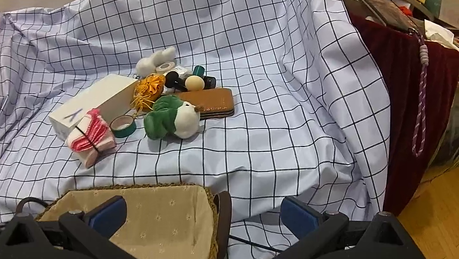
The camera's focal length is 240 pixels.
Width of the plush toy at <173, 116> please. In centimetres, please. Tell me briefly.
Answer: The plush toy at <173, 116>: about 8.3 centimeters.
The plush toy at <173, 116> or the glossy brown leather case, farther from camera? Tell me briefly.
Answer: The glossy brown leather case, I'd say.
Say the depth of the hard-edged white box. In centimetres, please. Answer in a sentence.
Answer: That's 43.8 centimeters.
